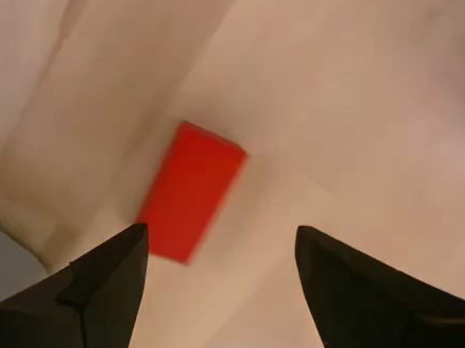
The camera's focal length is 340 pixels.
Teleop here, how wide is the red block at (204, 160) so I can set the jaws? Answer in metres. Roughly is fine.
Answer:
0.03
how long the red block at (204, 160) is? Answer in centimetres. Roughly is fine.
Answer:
6
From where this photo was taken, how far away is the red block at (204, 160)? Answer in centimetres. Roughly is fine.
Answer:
15
